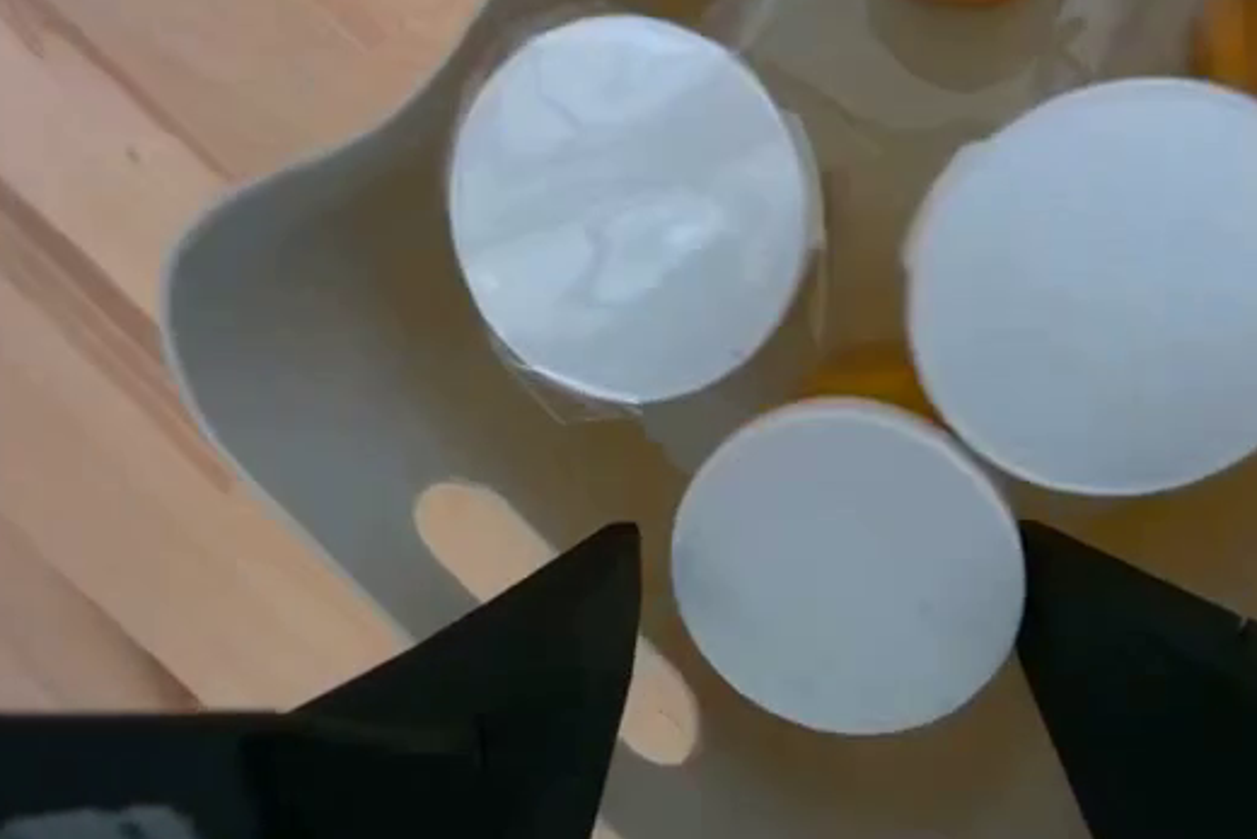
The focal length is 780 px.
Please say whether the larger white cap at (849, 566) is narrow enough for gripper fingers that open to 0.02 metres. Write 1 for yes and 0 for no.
0
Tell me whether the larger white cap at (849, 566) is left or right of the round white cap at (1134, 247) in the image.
Left.
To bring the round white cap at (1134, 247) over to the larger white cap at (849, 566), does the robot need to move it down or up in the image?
Down.
